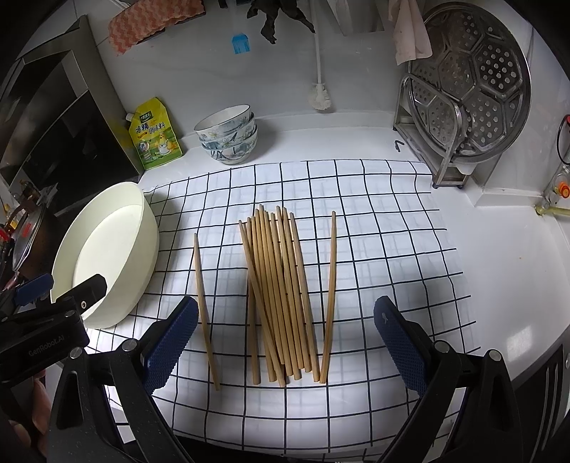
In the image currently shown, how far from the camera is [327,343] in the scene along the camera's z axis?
232 millimetres

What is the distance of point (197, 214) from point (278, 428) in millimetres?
347

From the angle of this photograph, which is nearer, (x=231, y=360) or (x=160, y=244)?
(x=231, y=360)

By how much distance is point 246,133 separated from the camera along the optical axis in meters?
0.364

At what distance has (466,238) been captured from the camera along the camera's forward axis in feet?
0.893

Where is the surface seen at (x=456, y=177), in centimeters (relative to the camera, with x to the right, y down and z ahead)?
(33.4, -12.8, 31.8)

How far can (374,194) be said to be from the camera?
1.108 ft

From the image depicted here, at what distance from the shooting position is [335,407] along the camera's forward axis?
0.189m

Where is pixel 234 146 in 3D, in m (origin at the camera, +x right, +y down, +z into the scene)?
(-0.094, -0.177, 0.369)

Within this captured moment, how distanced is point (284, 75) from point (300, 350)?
49.8cm

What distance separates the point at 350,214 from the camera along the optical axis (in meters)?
0.324

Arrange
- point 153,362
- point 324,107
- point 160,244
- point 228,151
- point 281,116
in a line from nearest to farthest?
point 153,362 → point 160,244 → point 228,151 → point 324,107 → point 281,116

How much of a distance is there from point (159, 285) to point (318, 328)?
0.245 metres

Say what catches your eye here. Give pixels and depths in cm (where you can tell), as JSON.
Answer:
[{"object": "checked cloth", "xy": [392, 249], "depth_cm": 28.3}, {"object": "yellow seasoning pouch", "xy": [153, 135], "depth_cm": 43.0}, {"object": "steamer plate", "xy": [470, 89]}]

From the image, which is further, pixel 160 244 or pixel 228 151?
pixel 228 151

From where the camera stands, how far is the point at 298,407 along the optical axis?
0.195m

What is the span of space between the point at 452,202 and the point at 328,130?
12.40 inches

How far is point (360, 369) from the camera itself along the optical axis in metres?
0.210
